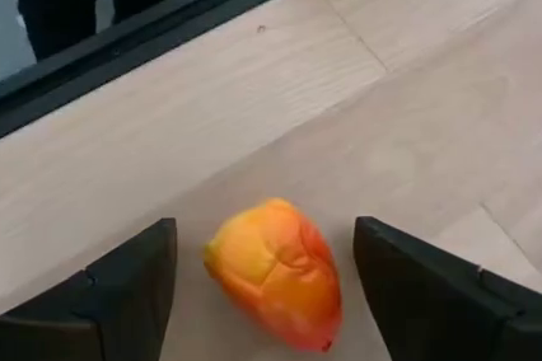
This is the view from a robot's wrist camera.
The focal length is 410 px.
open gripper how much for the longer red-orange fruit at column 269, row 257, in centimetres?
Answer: roughly 2.2 centimetres
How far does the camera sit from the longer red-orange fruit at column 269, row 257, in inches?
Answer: roughly 3.3 inches
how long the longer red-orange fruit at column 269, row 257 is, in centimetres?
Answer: roughly 3.3 centimetres
